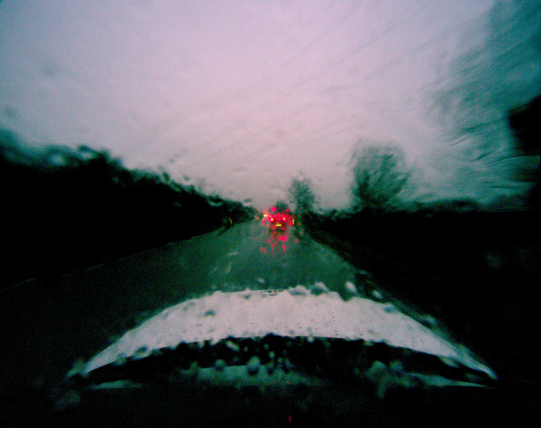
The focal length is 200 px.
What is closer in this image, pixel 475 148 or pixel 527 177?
pixel 527 177

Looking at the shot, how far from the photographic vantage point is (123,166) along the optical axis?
14237 millimetres

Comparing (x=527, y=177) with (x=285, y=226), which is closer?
(x=527, y=177)

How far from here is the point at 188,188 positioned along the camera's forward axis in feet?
84.5

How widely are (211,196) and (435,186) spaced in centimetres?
3294

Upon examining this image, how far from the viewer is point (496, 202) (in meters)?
6.10

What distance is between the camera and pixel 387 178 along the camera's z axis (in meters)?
14.3

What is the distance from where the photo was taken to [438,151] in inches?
339

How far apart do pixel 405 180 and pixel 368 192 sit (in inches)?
96.0

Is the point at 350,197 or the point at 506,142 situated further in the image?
the point at 350,197

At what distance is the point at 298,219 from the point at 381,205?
15191mm

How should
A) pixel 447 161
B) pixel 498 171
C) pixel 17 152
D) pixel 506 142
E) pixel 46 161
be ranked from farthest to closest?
pixel 46 161 → pixel 17 152 → pixel 447 161 → pixel 498 171 → pixel 506 142

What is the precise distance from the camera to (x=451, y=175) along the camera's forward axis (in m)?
8.21

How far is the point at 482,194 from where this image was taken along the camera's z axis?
26.0ft

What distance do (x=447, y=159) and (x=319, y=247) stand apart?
6.11 metres

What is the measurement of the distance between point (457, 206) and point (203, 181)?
28.4 meters

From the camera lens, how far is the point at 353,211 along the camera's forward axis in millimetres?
16977

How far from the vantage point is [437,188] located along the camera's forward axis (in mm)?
9605

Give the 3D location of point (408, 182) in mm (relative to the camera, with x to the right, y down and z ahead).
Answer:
(8684, -1902, 13124)

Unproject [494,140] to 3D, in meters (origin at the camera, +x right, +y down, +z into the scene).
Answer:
(8.03, -2.58, 7.37)

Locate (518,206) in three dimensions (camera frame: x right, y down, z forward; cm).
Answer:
(639, -16, 530)

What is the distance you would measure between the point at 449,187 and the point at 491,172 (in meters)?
2.04

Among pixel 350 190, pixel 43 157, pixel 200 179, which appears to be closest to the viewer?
pixel 43 157
